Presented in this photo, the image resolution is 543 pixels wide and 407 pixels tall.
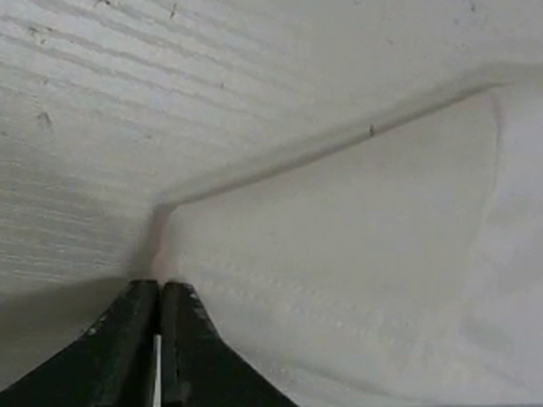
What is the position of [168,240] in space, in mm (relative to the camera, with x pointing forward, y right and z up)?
(153, -23, -8)

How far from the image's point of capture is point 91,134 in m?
0.137

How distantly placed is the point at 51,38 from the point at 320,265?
0.089 meters

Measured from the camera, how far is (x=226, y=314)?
16.5 centimetres

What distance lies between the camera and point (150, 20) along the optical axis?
0.142 m

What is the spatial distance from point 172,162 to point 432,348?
0.108 metres

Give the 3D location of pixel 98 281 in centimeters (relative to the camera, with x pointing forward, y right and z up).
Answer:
(14.4, -3.6, -1.6)

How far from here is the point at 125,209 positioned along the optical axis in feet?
0.476

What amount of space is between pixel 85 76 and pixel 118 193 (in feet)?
0.081

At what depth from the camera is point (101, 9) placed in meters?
0.135

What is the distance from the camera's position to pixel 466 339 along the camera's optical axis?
22.7 cm

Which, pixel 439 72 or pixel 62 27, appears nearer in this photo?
pixel 62 27

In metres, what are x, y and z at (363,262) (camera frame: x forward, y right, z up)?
(0.192, 0.024, -0.016)

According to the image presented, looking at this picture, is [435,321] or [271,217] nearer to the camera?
[271,217]

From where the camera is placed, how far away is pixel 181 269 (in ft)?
0.511

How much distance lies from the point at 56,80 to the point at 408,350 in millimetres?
130

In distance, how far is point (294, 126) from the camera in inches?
6.74

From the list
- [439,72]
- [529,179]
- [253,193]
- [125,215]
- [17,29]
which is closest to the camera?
[17,29]

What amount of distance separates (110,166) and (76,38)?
0.086 ft

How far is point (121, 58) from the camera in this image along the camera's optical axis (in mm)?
139

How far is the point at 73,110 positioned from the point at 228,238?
48 mm

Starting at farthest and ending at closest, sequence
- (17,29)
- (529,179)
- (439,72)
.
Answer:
(529,179) → (439,72) → (17,29)

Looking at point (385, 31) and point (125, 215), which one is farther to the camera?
point (385, 31)
